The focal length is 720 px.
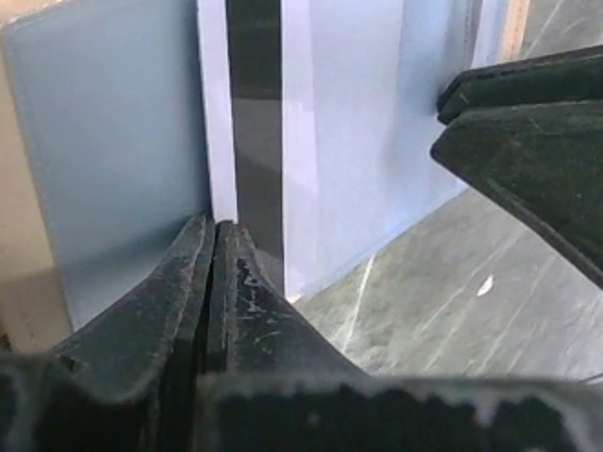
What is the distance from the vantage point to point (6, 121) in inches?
4.34

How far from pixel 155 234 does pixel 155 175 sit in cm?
1.3

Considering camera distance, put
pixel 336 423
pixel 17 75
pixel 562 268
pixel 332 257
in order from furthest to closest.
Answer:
pixel 562 268 → pixel 332 257 → pixel 17 75 → pixel 336 423

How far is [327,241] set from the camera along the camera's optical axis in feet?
0.608

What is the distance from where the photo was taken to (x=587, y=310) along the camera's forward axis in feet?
1.345

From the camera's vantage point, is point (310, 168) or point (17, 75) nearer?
point (17, 75)

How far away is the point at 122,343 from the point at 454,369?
23.9cm

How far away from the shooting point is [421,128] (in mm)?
193

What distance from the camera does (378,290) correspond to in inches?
8.99

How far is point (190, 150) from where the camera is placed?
0.459ft

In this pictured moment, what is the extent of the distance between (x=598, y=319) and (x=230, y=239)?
1.161ft

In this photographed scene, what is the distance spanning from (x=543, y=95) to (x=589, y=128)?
0.028 metres

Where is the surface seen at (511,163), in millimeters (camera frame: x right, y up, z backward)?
(46, 14, -160)

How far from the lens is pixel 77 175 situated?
124mm

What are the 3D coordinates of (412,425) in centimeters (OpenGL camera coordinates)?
(0.5, -0.9, -3.5)

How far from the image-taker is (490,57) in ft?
0.667

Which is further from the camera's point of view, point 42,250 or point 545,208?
point 545,208

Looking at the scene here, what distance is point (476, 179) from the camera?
164 mm

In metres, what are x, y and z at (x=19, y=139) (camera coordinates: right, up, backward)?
(-0.046, 0.014, -0.113)

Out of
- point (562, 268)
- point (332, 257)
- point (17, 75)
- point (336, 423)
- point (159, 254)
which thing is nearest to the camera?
point (336, 423)

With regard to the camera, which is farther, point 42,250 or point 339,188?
point 339,188

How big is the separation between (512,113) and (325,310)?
83 millimetres

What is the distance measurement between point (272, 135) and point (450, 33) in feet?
0.205
